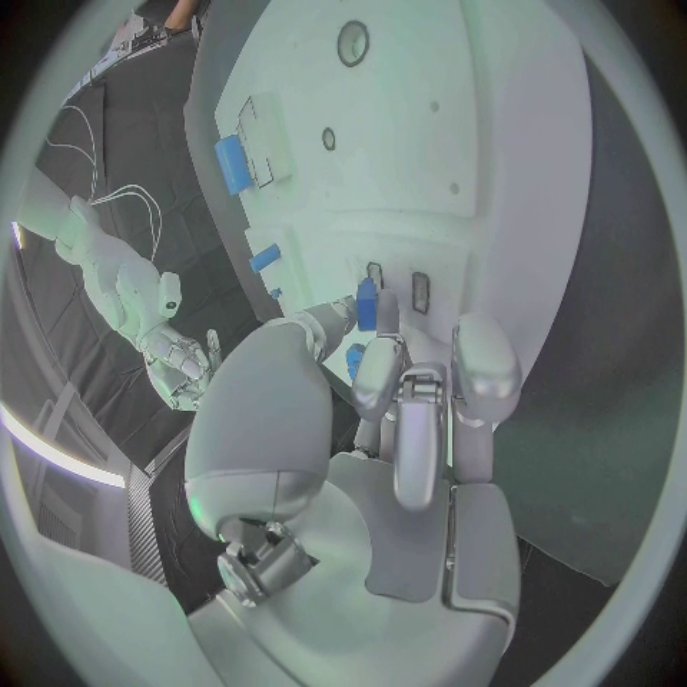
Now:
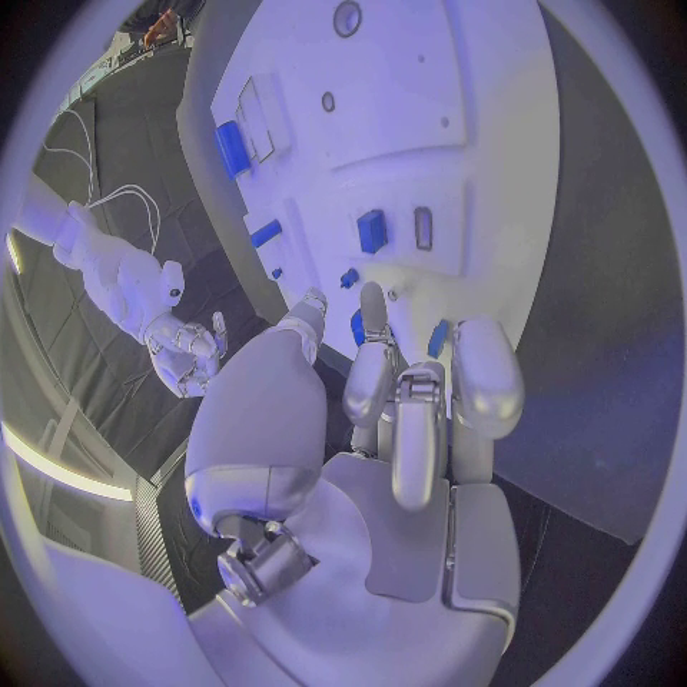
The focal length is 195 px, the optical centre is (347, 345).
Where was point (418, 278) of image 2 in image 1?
[413, 332]
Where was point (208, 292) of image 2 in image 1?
[208, 289]
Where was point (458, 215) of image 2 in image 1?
[458, 289]
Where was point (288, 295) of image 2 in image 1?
[286, 312]
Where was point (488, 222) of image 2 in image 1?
[488, 298]
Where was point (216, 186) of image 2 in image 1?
[220, 192]
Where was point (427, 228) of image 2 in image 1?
[424, 293]
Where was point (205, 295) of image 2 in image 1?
[205, 292]
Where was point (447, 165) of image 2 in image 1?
[451, 233]
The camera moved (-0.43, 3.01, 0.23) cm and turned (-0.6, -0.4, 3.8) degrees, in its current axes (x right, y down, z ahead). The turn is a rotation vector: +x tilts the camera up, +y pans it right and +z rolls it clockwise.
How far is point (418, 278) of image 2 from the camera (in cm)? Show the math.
In image 1: (413, 332)
Lens distortion: too large to triangulate
Estimated depth ≈ 14.7 cm
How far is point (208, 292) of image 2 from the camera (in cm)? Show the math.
In image 1: (208, 289)
Lens distortion: too large to triangulate
Estimated depth ≈ 95.2 cm
